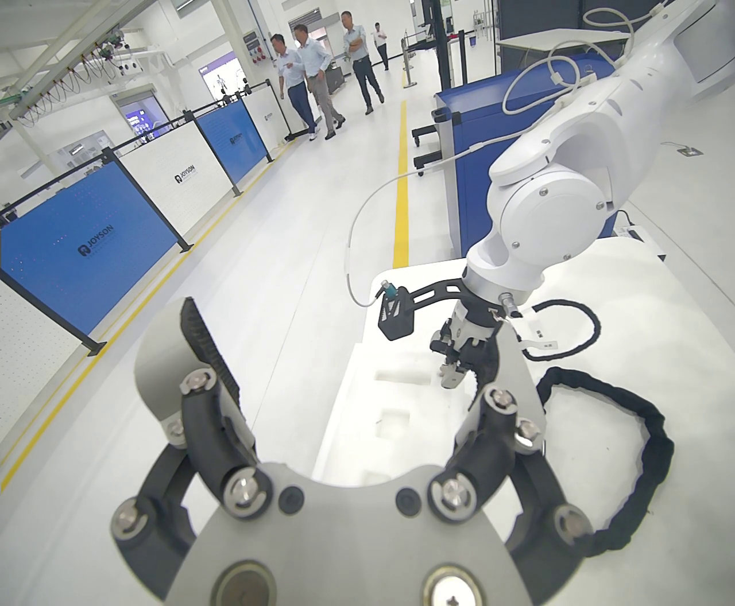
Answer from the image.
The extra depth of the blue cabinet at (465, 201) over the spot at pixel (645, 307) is 66 centimeters.
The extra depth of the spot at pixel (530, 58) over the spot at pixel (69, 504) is 69 centimeters.
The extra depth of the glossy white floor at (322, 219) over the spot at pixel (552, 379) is 215 centimeters.
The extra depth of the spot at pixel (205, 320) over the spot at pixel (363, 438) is 160 centimeters.
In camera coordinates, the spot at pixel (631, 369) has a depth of 39 centimeters.
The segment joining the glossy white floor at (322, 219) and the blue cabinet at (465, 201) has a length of 166 centimeters.
